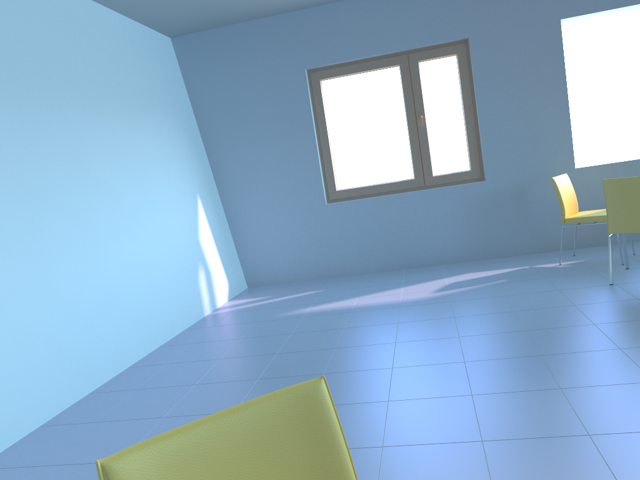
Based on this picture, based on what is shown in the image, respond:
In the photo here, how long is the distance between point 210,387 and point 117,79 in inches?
97.1

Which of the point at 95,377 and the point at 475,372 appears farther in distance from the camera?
the point at 95,377

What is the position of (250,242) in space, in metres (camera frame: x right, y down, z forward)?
(-0.68, 0.03, 5.45)

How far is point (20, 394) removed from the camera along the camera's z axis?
264 centimetres

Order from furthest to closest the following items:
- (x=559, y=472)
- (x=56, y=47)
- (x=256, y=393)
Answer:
(x=56, y=47), (x=256, y=393), (x=559, y=472)

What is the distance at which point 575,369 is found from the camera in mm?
2421

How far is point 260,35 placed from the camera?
5147 mm

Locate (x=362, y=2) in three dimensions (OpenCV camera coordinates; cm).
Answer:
(38, -212, 495)

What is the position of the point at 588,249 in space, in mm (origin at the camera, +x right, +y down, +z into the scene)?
(2341, 84, 4833)

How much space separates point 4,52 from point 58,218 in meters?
0.93

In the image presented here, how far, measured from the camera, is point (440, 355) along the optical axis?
112 inches

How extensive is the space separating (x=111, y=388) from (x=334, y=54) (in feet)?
11.3

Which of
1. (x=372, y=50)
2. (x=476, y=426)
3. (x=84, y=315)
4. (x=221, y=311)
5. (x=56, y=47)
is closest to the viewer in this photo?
(x=476, y=426)

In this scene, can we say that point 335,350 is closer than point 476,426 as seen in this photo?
No

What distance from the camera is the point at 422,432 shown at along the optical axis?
207 cm

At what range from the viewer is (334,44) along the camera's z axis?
5043mm

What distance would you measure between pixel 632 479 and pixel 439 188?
365 cm

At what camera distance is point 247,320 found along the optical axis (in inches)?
165

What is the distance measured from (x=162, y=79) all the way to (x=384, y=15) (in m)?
2.04

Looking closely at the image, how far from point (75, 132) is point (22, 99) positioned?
423mm

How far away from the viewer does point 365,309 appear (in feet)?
13.1

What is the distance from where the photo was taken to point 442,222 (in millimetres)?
5105

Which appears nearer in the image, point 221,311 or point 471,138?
point 221,311
